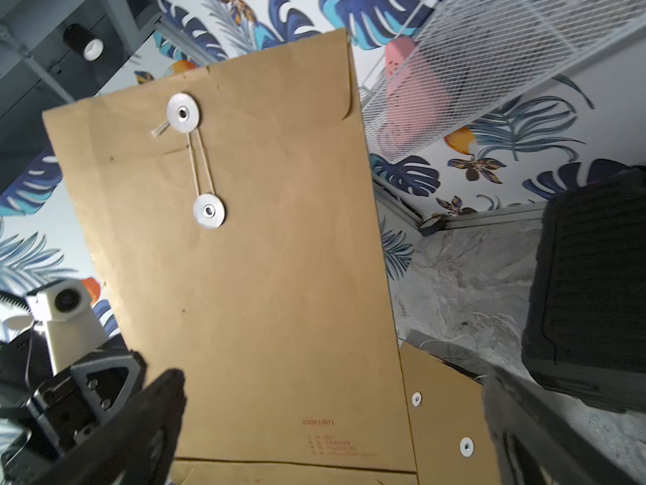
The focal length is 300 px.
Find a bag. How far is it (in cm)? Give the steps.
Pixel: (254, 252)
Opposite edges: (193, 70), (296, 462)
Apparent size = √((296 − 193)² + (462 − 70)²) = 405 px
Physical size ≈ 29.1 cm
Depth = focal length × physical size / apparent size = 300 × 29.1 / 405 = 21.6 cm
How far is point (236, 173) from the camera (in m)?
0.205
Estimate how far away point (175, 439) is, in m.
0.090
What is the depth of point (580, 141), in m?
0.483
